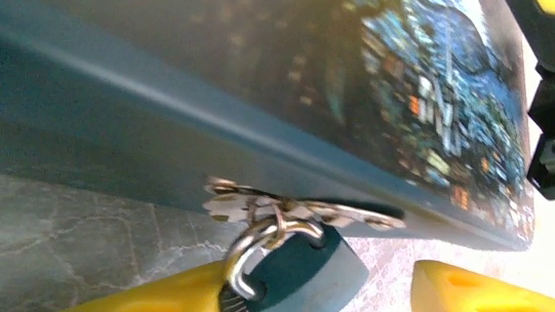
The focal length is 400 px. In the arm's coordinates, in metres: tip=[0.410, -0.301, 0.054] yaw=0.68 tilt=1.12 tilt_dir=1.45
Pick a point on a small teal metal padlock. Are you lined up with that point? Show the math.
Small teal metal padlock: at (304, 281)
Where the gripper would land, going straight down: (327, 279)
Offset right in the picture ≈ -0.015 m
Offset up in the picture ≈ 0.002 m
Picture right, in the arm's axes = (cos(yaw), sin(yaw)) = (cos(0.68), sin(0.68)) = (0.778, 0.629)
Picture up, in the arm's axes = (-sin(yaw), cos(yaw)) = (-0.629, 0.778)
Move = offset right × picture right + offset up × picture up = -0.015 × (0.778, 0.629) + 0.002 × (-0.629, 0.778) = (-0.013, -0.008) m
New position = tip + move = (0.410, -0.301) + (-0.013, -0.008) = (0.397, -0.309) m
Distance to move = √((-0.013)² + (-0.008)²) = 0.015 m
Lined up (within 0.02 m)? 0.015 < 0.02, so yes
